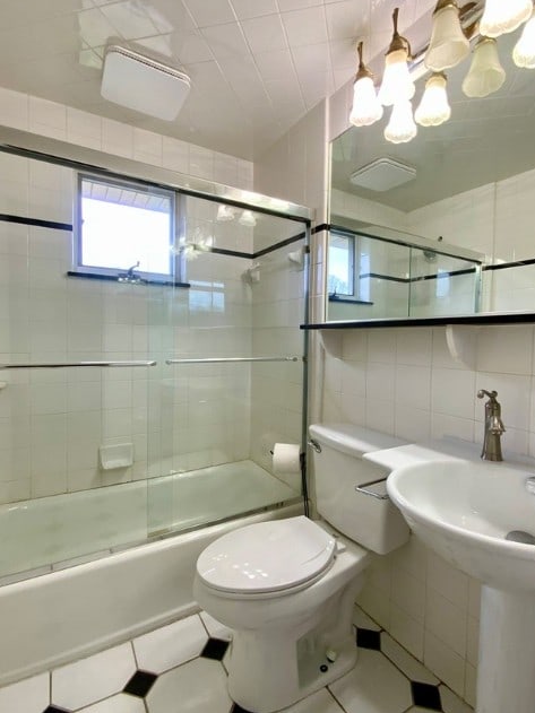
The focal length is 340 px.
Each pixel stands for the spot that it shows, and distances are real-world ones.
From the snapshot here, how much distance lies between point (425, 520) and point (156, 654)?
1.21m

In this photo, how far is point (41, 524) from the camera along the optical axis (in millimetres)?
1713

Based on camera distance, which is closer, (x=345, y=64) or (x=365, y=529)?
(x=365, y=529)

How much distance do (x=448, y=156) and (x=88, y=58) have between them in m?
1.54

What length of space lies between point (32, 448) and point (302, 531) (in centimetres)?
150

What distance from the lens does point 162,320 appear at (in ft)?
5.99

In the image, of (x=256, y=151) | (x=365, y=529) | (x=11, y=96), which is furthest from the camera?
(x=256, y=151)

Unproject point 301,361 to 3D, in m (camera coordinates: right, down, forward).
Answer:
(0.19, 0.02, 1.85)

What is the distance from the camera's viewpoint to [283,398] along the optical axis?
6.42 ft

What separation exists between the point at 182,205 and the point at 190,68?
56 cm

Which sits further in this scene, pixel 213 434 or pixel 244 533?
pixel 213 434

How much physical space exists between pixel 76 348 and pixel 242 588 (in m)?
1.53

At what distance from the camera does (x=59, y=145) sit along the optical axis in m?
1.24

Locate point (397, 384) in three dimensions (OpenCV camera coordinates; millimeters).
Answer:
(509, 108, 1287)

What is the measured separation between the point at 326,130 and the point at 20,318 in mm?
1797

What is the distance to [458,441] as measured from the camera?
3.47 feet

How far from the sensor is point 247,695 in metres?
1.06

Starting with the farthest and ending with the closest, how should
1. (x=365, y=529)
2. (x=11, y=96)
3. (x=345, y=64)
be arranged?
(x=11, y=96)
(x=345, y=64)
(x=365, y=529)

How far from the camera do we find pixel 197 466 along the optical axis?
6.48 ft

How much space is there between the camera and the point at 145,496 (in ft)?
6.15

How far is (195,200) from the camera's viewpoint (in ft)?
5.34

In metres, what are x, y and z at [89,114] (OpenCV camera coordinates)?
(-0.93, -1.29, 1.86)

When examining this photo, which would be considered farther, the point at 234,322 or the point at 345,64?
the point at 234,322
